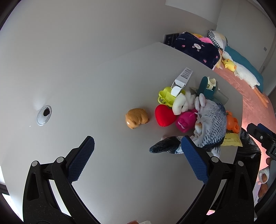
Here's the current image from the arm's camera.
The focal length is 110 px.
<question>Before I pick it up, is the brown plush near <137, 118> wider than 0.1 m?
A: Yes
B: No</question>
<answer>B</answer>
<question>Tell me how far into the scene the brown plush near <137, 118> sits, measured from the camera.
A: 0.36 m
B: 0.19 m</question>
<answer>B</answer>
